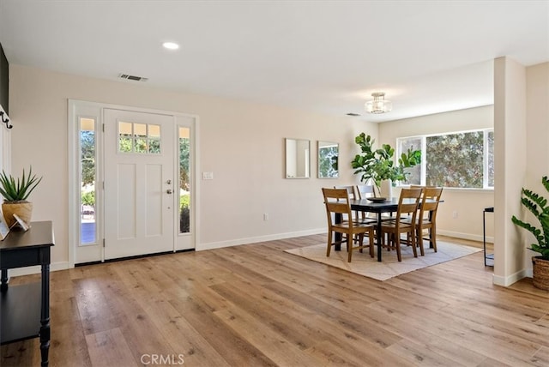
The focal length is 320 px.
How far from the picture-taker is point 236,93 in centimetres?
463

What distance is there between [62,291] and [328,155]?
4.81m

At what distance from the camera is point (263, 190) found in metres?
5.40

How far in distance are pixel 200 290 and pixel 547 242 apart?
3427 millimetres

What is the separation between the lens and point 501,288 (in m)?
3.05

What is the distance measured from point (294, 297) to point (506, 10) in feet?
9.18

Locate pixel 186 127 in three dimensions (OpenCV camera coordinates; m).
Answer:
(-1.29, -0.83, 4.64)

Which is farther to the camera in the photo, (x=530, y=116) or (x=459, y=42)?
(x=530, y=116)

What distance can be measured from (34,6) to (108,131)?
1.92 metres

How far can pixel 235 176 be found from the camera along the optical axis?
5.07 metres

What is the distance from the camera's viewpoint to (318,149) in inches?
240

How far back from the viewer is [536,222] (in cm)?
341

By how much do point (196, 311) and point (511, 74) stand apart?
382 centimetres

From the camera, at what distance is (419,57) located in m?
3.26

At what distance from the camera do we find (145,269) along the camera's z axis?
12.2ft

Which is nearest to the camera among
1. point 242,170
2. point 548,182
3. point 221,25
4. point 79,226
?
point 221,25

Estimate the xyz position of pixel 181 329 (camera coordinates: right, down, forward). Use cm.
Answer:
(-66, 103, 223)

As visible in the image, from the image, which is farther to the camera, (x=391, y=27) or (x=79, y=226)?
(x=79, y=226)

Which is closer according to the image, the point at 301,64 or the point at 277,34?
the point at 277,34

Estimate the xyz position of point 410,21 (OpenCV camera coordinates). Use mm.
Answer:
(1068, -1277, 2482)

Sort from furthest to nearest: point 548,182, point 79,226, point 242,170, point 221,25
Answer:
point 242,170, point 79,226, point 548,182, point 221,25

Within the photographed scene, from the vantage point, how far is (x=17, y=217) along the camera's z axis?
205cm

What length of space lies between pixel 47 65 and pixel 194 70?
1572 mm
